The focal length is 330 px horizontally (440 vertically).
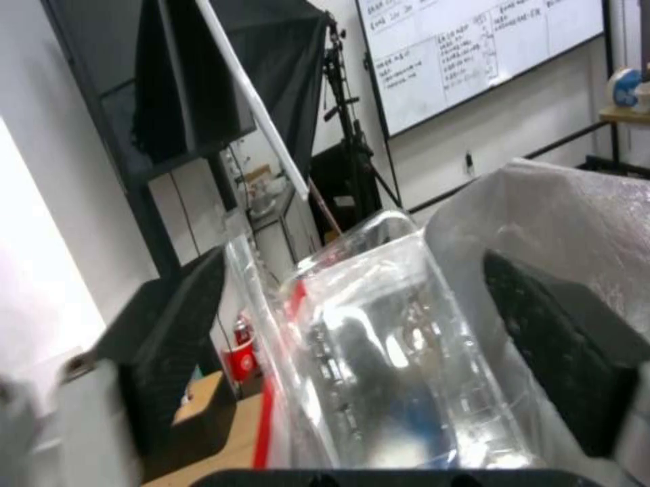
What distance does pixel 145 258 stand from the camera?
85.2 centimetres

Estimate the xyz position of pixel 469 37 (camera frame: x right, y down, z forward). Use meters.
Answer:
(0.944, -1.027, 2.143)

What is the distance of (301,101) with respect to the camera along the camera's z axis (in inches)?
44.27

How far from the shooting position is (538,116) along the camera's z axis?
8.254 ft

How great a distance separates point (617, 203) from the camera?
0.696ft

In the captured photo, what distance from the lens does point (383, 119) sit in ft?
7.400

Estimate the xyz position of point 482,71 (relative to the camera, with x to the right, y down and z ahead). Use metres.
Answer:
(1.054, -0.880, 2.196)

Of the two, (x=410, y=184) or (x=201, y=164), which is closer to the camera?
(x=201, y=164)

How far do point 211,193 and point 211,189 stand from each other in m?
0.017

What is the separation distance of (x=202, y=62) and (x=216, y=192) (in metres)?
0.361

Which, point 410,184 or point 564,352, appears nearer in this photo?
point 564,352

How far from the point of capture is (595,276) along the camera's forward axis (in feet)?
0.748

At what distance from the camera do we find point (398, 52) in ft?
7.072

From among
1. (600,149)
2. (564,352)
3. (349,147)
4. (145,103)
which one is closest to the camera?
(564,352)

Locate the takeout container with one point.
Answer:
(386, 366)

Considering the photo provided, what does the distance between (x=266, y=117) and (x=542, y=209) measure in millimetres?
921

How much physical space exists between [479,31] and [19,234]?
7.974 feet

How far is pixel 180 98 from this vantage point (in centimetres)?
91.4
